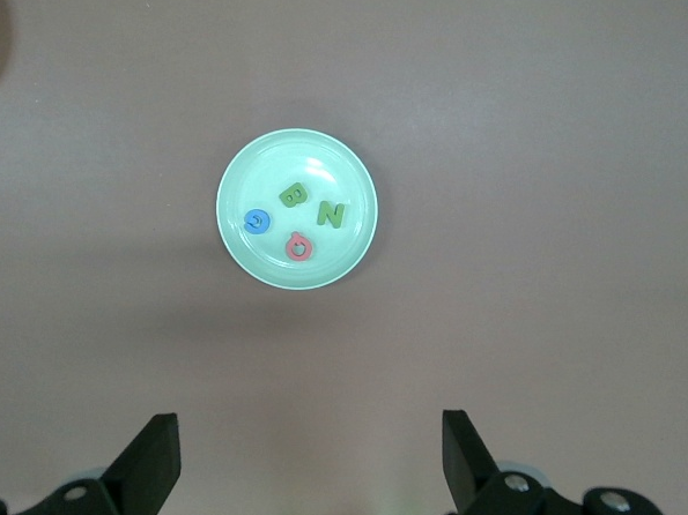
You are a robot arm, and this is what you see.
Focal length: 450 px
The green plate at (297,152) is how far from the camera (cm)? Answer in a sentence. The estimated depth of the green plate at (297,152) from the camera is 55.7 centimetres.
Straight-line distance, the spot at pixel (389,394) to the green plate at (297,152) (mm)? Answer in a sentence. The spot at pixel (389,394) and the green plate at (297,152) are 348 millimetres apart.
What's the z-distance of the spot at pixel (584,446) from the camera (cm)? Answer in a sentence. The distance from the camera to the spot at pixel (584,446) is 63.3 centimetres.
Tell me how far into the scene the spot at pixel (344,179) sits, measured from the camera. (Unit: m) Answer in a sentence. The estimated depth of the spot at pixel (344,179) from the camera is 0.563 metres.
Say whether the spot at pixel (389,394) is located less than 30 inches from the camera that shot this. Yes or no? yes
